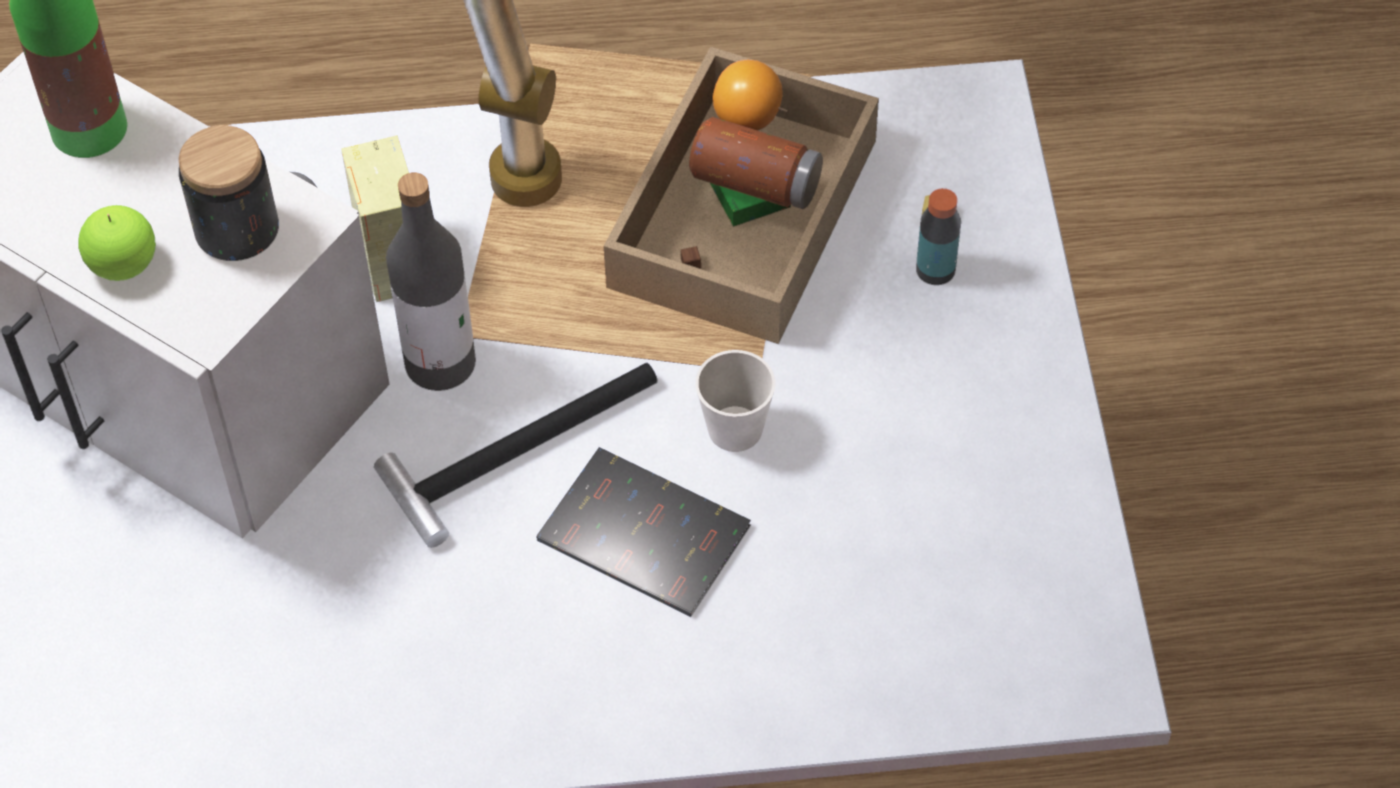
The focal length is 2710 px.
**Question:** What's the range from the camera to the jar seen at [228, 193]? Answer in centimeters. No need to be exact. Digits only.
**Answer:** 251

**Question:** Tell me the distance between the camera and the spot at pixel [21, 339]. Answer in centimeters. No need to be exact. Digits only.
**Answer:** 272

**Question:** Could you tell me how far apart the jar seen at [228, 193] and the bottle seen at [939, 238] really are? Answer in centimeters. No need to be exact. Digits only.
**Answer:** 77

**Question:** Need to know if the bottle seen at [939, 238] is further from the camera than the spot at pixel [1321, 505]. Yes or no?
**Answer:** no

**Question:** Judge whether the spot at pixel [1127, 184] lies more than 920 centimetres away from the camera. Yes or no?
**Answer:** no

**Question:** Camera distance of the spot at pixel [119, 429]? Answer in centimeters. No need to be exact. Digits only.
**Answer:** 274

